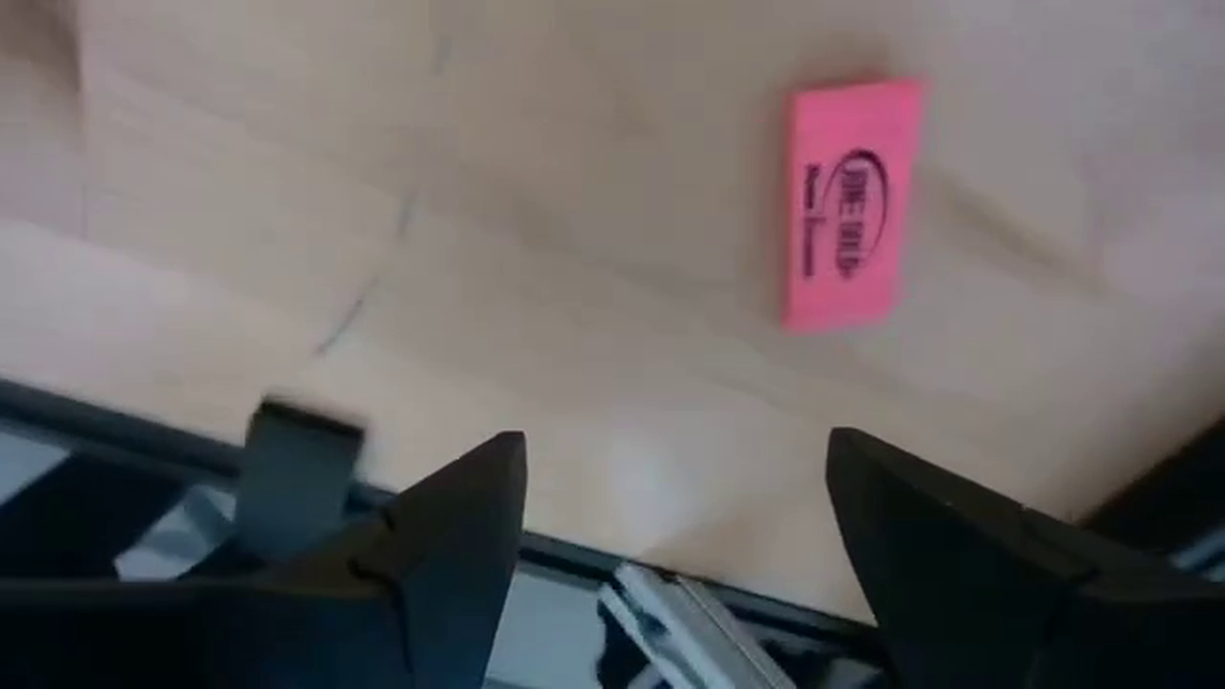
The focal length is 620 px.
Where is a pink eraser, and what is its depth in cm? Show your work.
Location: (852, 200)
Opposite edges: (785, 204), (905, 206)
Size in pixels = √((905 - 785)² + (206 - 204)²) = 120 px
True size ≈ 2.3 cm
Distance = focal length × true size / size in pixels = 620 × 2.3 / 120 = 11.9 cm
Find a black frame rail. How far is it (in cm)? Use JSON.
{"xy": [192, 452], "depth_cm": 15.8}
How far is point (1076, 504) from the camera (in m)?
0.17
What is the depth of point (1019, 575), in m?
0.06
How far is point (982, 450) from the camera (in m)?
0.16
